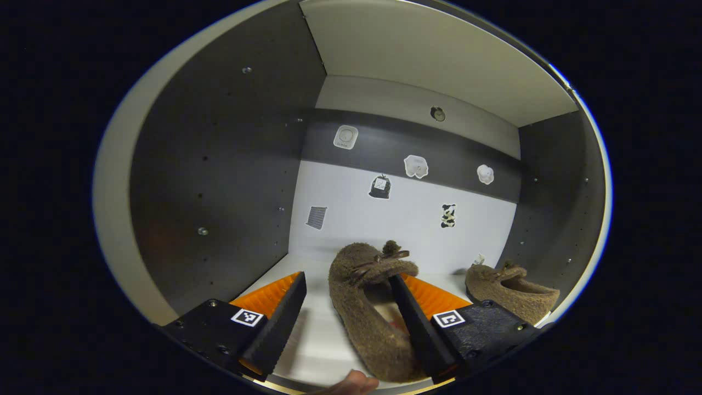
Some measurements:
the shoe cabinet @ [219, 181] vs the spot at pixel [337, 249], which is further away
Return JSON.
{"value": "spot at pixel [337, 249]"}

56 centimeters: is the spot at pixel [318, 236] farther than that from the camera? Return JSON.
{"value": false}

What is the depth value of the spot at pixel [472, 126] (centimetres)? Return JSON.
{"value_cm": 25.6}

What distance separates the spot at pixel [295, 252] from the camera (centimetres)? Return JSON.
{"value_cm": 31.1}

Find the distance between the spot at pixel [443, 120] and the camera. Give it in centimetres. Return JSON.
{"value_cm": 26.0}

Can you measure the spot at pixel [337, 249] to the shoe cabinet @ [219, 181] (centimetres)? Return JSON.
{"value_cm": 23.9}

